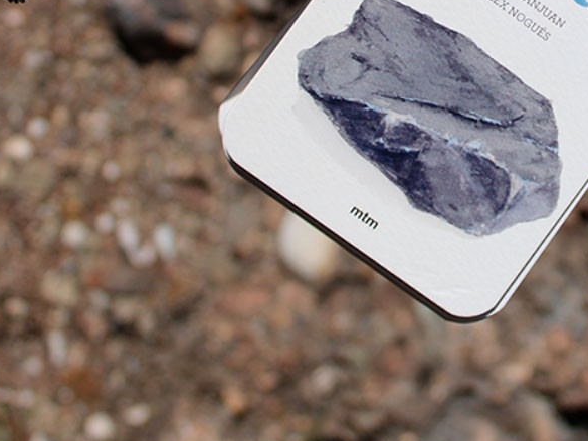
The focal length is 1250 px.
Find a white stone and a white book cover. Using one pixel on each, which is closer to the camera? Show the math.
White stone: pixel (307, 250), depth ≈ 53.5 cm
White book cover: pixel (472, 61), depth ≈ 37.9 cm
Depths: 37.9 < 53.5
Closer to the camera: white book cover
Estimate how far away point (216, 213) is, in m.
0.544
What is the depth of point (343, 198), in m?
0.376
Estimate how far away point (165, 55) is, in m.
0.567
